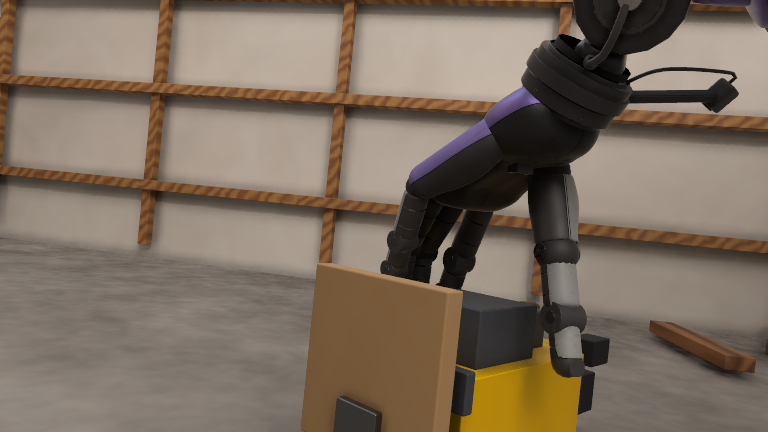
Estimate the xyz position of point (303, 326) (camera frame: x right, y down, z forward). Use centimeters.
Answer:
(-17.2, 23.6, 124.7)

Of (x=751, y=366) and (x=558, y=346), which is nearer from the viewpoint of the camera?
(x=558, y=346)

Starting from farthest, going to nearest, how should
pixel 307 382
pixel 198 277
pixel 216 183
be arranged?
pixel 216 183 > pixel 198 277 > pixel 307 382

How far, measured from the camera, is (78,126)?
224.8cm

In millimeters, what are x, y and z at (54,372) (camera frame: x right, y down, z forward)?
(-449, 213, 796)

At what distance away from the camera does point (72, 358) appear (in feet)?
2.841

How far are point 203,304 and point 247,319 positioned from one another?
0.176m

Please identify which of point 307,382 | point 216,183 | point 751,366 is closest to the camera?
point 307,382

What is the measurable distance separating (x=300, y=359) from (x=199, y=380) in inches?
7.92

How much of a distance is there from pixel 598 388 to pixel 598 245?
0.898 m

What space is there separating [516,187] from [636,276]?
4.508 feet

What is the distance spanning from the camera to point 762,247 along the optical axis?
1.654 meters

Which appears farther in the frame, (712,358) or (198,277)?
(198,277)

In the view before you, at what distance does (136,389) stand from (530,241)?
1.361 metres

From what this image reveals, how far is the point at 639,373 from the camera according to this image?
1.130 m

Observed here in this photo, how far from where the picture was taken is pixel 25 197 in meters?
2.300

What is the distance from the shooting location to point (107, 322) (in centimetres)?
110.7

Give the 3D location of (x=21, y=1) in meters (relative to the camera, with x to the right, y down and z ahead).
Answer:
(-1.436, -0.850, 2.314)

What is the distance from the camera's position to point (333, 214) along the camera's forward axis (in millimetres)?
1963

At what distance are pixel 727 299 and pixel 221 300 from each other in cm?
145.0

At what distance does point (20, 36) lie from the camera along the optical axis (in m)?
2.313

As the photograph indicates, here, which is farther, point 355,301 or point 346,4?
point 346,4

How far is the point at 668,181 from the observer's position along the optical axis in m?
1.771
